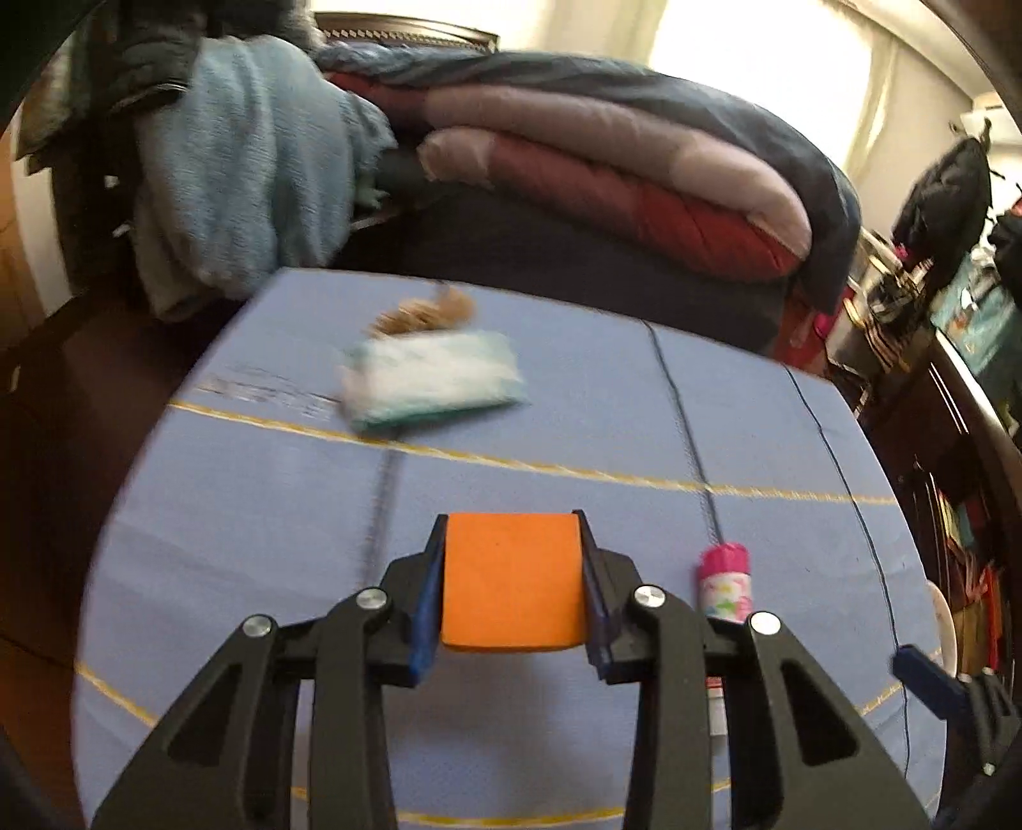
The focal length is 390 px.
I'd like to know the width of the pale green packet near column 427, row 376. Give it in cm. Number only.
4.6
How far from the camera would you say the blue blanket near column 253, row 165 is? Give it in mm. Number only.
270
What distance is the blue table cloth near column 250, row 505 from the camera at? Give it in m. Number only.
0.144
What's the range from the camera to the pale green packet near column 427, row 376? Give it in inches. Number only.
7.5
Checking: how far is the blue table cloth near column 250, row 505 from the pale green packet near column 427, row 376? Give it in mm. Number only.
106
